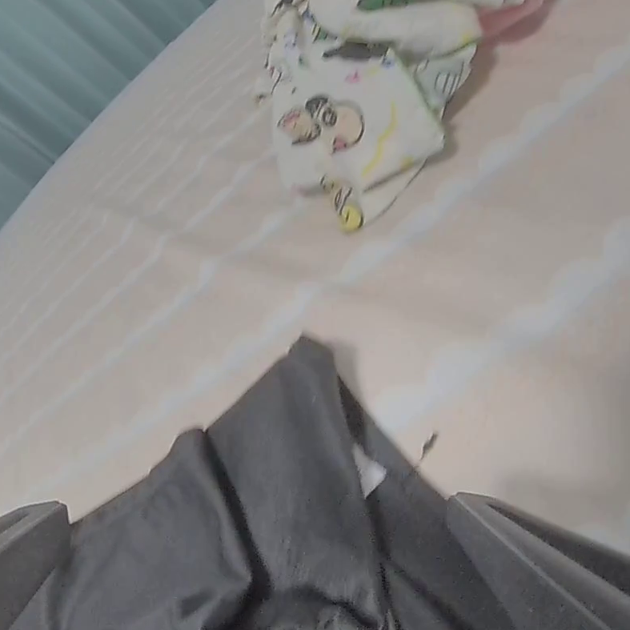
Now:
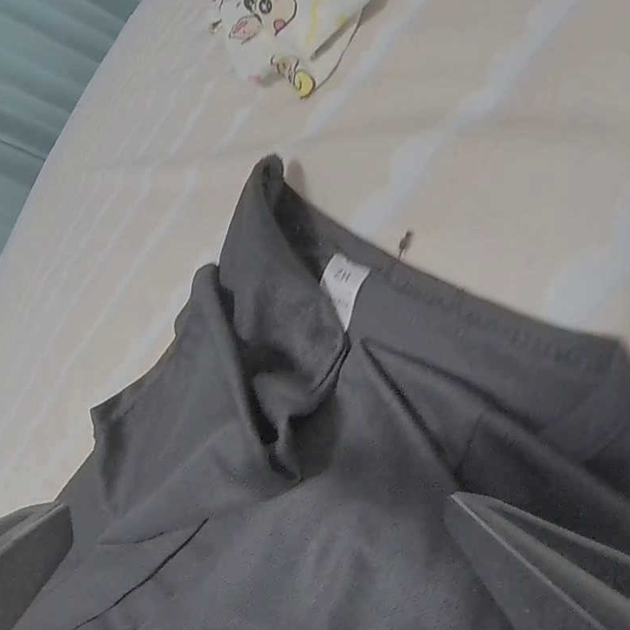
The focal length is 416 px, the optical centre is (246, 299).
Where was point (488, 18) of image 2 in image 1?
[563, 220]
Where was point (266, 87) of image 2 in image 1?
[307, 198]
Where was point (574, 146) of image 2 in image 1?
[618, 411]
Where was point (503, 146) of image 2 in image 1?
[549, 384]
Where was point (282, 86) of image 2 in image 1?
[325, 205]
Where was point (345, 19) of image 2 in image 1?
[410, 161]
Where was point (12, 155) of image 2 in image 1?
[18, 147]
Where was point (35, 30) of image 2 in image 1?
[74, 30]
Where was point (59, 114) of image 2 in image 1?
[74, 118]
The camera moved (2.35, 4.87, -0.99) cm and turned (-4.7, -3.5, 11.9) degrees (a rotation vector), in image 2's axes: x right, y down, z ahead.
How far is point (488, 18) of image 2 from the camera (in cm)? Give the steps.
In image 1: (563, 220)
Lens distortion: too large to triangulate
Depth ≈ 14.0 cm
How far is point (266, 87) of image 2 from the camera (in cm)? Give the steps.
In image 1: (307, 198)
Lens distortion: too large to triangulate
Depth ≈ 25.6 cm
